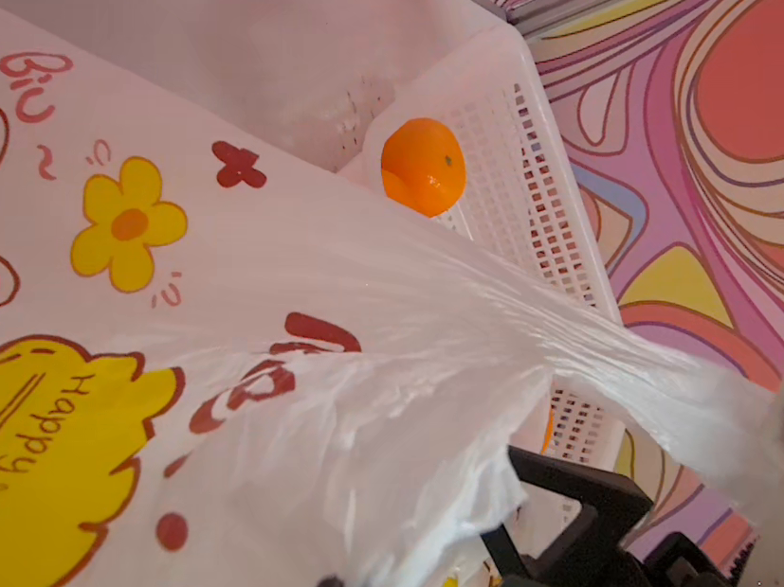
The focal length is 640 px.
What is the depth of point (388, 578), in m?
0.101
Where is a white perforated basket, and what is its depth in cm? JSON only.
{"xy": [519, 211], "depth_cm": 58.9}
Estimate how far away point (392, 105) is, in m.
0.555
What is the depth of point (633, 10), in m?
0.743
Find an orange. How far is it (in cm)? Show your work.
Pixel: (424, 160)
Edges: (382, 167), (464, 167)
Size in the image = 464 − 382 = 82 px
Real size ≈ 6.9 cm
Distance from the camera = focal length × real size ÷ size in the image = 640 × 6.9 ÷ 82 = 53.9 cm
